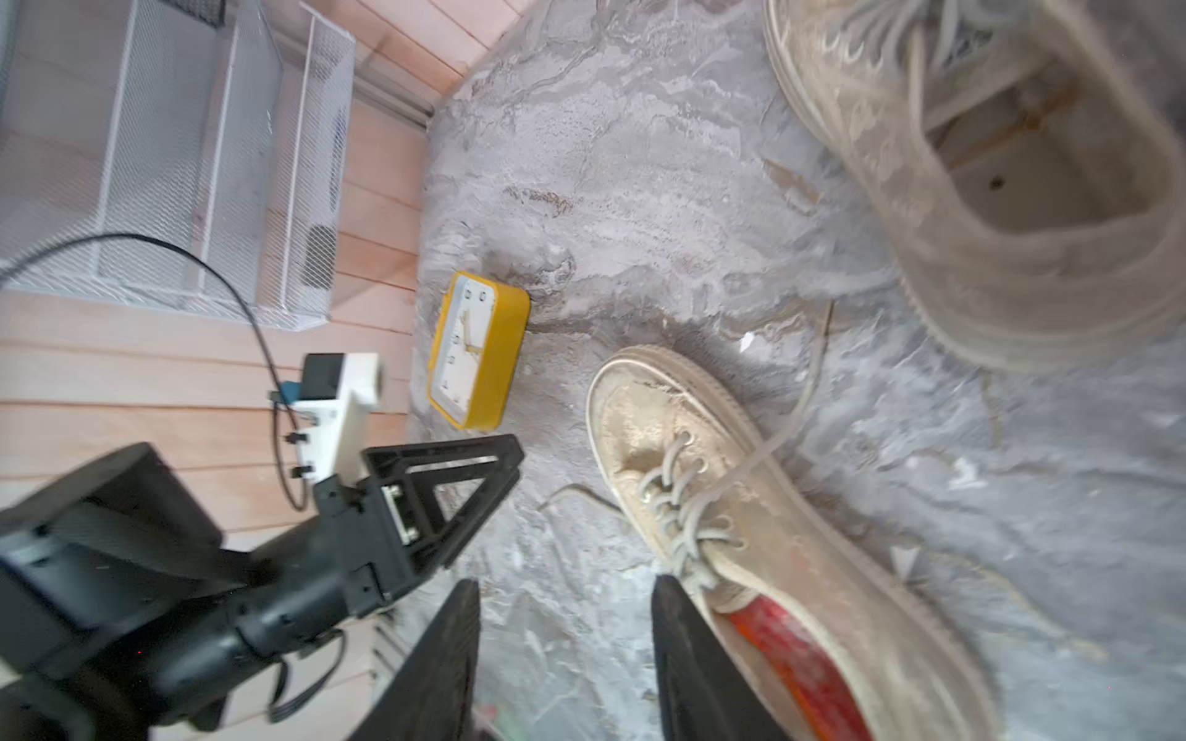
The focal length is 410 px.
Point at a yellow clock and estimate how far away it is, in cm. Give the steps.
Pixel: (483, 310)
Opposite edges: (455, 426), (493, 281)
Apparent size = sqrt((493 - 455)^2 + (426 - 281)^2) = 150 px
Actual size: about 15.1 cm
Depth = focal length * actual size / apparent size = 410 * 15.1 / 150 = 41.3 cm
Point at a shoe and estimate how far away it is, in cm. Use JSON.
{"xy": [1015, 160], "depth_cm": 17.5}
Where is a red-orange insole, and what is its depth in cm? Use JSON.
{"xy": [768, 626], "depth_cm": 21.4}
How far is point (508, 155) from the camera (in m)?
0.484
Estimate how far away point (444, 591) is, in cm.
51.7
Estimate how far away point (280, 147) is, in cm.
49.0
